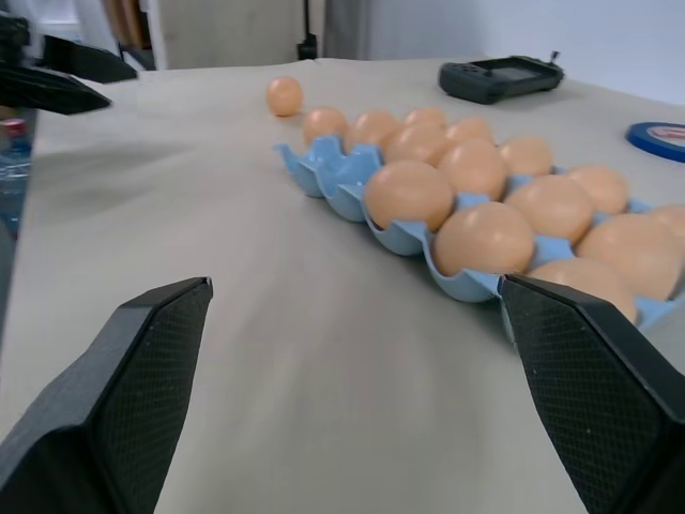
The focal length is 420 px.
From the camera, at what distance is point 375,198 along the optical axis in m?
0.224

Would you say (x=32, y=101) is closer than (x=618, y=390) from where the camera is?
No

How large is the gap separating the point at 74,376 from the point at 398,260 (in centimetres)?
20.3

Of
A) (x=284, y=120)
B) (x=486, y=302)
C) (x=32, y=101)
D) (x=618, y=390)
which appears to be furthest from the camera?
(x=284, y=120)

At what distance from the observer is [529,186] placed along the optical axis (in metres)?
0.227

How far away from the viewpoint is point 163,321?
75 mm

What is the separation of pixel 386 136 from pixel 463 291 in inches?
5.92

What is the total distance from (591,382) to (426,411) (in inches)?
3.88

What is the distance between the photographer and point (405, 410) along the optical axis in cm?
15.9

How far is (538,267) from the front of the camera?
18.8 cm

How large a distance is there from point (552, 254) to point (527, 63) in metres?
0.582

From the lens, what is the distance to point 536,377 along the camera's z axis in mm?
86

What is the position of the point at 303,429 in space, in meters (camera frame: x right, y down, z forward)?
(-0.012, 0.063, 0.152)

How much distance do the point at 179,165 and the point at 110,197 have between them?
0.069 m

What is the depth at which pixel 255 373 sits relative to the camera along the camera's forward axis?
17.3cm

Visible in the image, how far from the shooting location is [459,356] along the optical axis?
185mm

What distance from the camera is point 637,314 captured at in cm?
16.8

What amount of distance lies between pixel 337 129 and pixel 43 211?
22.6 centimetres

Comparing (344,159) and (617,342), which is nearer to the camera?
(617,342)

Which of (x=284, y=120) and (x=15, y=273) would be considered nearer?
(x=15, y=273)

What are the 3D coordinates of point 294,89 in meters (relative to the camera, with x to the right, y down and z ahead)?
(-0.044, -0.180, 0.453)

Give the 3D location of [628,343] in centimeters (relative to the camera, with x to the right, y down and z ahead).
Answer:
(4.6, 1.4, 6.6)

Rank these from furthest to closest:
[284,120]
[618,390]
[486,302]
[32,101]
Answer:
[284,120] > [32,101] > [486,302] > [618,390]
